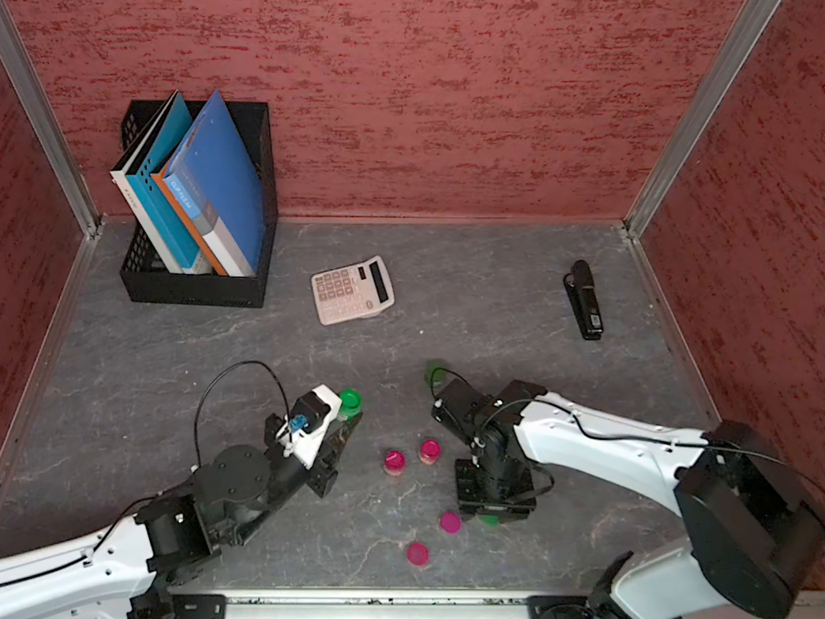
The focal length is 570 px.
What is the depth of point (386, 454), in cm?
89.6
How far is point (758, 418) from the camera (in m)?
0.909
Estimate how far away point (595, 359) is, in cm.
102.1
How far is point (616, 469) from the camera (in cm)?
52.7
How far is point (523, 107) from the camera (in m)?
1.051
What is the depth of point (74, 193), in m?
1.171
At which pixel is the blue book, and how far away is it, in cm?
(217, 185), 104.6 cm
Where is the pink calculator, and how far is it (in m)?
(363, 289), 1.087 m
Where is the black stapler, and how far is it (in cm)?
(578, 283), 109.7 cm
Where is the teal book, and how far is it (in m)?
(134, 170), 0.869 m
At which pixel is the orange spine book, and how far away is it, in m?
(188, 220), 0.932 m
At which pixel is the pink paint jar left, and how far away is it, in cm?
(395, 463), 88.0 cm
